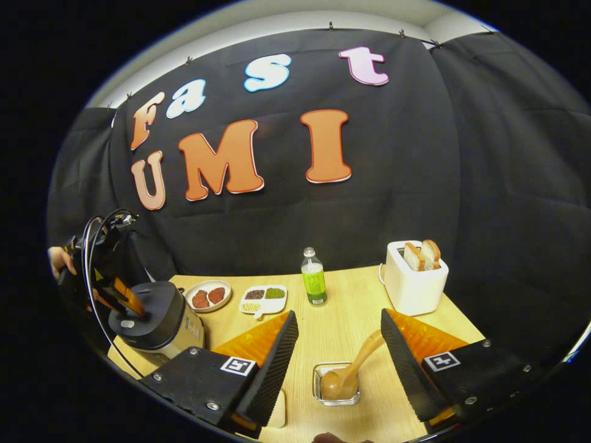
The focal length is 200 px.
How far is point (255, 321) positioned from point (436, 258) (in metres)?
0.52

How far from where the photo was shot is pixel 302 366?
1.033 feet

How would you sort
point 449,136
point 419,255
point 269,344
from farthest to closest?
point 449,136 > point 419,255 > point 269,344

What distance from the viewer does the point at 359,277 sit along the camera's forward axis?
63.8cm

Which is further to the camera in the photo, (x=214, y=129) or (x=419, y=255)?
(x=214, y=129)

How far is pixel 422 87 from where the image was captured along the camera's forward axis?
1.598 feet

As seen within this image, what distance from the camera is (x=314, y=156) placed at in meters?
0.64

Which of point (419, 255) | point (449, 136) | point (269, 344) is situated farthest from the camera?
point (449, 136)

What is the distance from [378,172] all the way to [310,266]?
17.30 inches

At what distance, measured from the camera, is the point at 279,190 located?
691mm

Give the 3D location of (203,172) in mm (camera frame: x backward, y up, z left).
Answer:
(-685, 212, 365)

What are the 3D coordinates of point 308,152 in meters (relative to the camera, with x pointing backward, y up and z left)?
(-0.635, 0.268, -0.035)

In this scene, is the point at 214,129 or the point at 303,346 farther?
the point at 214,129

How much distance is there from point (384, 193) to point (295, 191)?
32.3 centimetres

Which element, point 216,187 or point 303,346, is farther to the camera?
point 216,187

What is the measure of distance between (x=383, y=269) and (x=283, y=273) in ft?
1.33

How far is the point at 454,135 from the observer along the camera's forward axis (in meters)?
0.52

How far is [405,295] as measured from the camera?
14.75 inches

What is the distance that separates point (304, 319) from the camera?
0.48m

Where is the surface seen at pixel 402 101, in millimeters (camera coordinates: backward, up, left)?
(-529, 526, -370)

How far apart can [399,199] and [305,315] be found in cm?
56.1

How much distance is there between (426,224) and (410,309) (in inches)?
17.85

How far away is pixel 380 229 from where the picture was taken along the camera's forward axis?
0.70m
